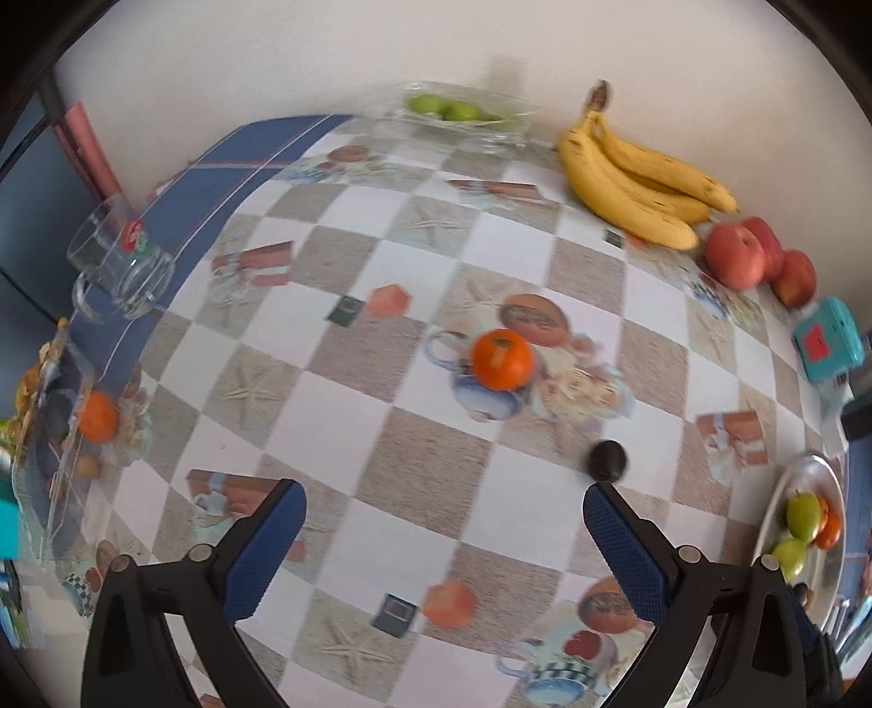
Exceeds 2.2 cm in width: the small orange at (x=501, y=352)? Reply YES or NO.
YES

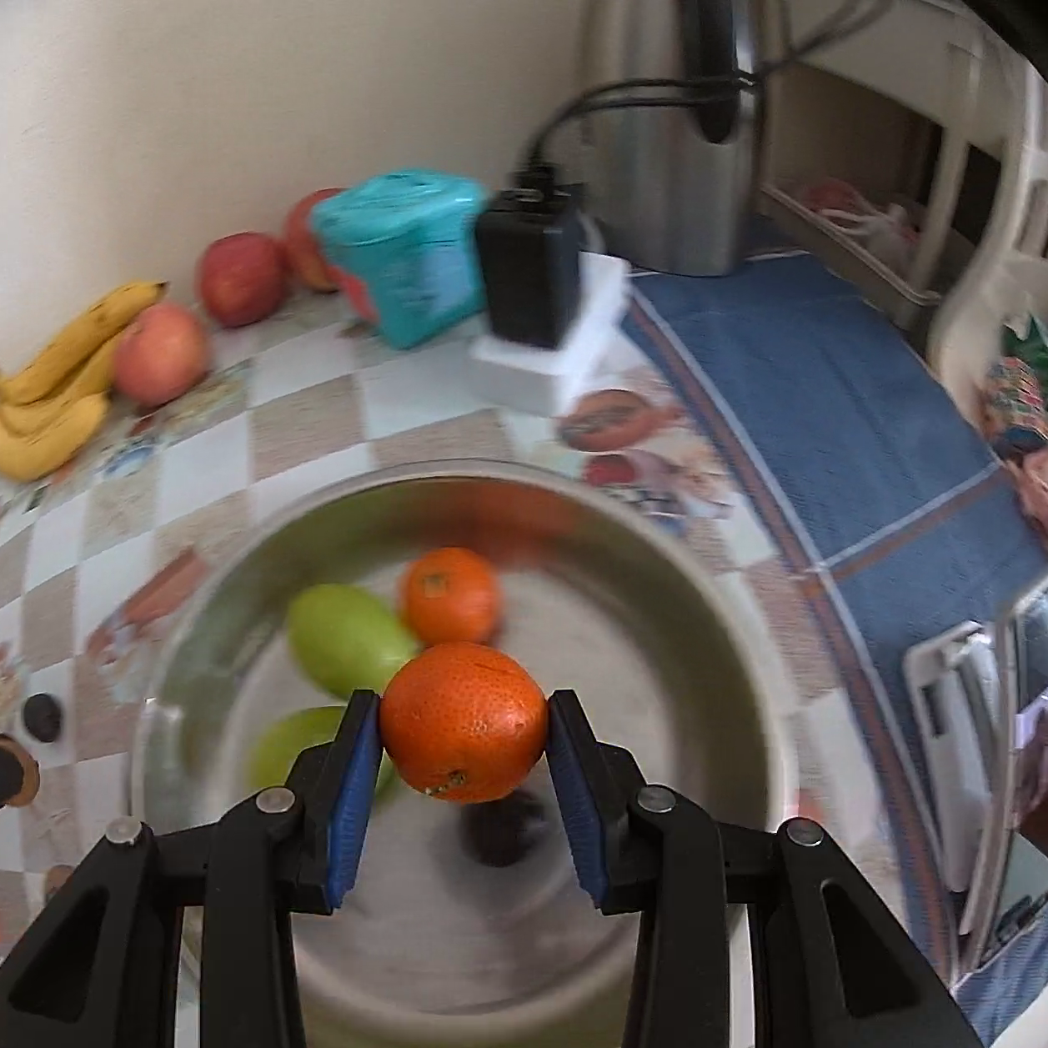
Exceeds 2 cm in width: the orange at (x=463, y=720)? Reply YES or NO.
YES

